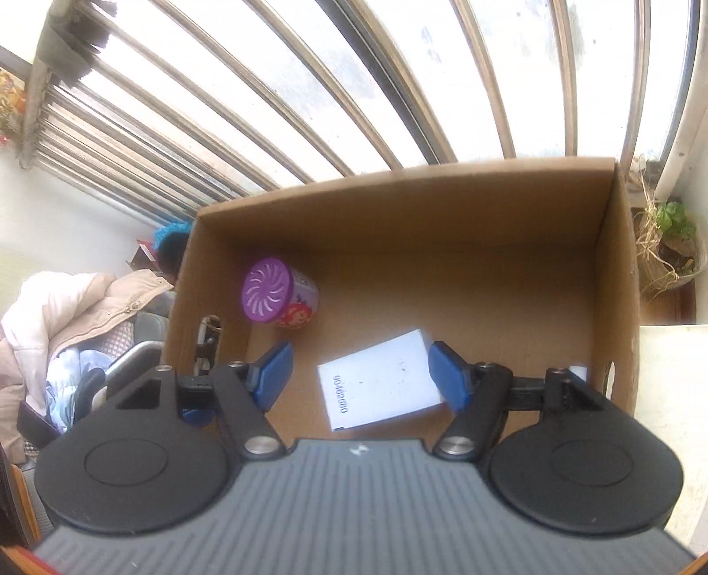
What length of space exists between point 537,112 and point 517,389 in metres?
0.634

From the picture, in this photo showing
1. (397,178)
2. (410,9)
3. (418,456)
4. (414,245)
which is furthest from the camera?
(410,9)

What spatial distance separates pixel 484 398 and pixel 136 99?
0.855 m

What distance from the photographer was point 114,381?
489mm

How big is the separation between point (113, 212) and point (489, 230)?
1.777m

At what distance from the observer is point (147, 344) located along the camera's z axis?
56.8 cm

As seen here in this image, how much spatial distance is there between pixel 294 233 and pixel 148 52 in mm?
501

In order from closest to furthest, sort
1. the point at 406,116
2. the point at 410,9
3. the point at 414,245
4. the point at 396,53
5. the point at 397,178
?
the point at 397,178 < the point at 414,245 < the point at 410,9 < the point at 396,53 < the point at 406,116

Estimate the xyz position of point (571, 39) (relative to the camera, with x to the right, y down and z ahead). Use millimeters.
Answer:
(321, -349, 328)

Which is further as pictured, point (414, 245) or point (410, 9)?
point (410, 9)

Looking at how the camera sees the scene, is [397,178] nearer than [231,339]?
Yes

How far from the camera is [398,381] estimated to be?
0.815 ft

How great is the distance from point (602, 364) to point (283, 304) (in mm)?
282

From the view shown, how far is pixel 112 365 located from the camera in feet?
1.635

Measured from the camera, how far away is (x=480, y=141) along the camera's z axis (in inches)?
26.03

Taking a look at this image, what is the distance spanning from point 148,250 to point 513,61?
61.70 inches

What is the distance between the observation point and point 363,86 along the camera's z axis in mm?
546

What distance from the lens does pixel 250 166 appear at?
2.743 feet

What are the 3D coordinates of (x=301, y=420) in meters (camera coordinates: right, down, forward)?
(-0.061, 0.159, 0.328)

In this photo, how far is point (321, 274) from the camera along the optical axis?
1.242 ft

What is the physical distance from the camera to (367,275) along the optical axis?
1.143ft

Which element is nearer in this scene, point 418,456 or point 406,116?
point 418,456

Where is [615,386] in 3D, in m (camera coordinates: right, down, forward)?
(0.155, 0.069, 0.148)
